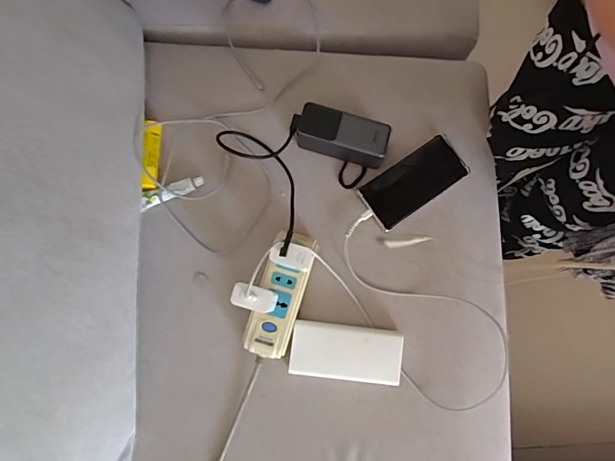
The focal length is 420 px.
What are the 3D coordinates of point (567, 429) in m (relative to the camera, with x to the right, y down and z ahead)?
(0.634, 0.486, 0.983)

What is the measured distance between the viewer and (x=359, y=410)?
580mm

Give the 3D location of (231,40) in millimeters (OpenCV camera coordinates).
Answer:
(-124, -313, 706)

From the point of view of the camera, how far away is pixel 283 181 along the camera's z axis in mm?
625

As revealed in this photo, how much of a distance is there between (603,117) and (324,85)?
39.1 centimetres

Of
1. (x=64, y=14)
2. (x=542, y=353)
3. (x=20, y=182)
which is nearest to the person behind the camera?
(x=20, y=182)

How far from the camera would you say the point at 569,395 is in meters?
1.05

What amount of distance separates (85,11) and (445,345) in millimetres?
656

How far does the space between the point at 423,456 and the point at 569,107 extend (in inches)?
19.78

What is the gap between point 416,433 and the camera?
0.57m

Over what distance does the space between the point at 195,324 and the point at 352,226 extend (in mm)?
257

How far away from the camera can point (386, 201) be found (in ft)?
2.63

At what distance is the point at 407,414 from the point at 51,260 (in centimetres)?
47.7

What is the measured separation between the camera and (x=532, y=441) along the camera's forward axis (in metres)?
0.96

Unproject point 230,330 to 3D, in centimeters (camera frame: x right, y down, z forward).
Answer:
(-10.5, 13.9, 59.4)

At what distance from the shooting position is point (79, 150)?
508mm

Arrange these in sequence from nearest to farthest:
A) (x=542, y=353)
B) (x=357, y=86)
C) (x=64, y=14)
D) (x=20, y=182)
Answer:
(x=20, y=182)
(x=64, y=14)
(x=357, y=86)
(x=542, y=353)

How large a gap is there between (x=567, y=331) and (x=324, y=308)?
0.94 meters

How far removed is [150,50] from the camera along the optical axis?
68.7cm

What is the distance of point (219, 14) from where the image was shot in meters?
0.71

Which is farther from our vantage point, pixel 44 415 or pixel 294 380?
pixel 294 380

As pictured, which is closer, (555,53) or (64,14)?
(555,53)

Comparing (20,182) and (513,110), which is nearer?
(20,182)
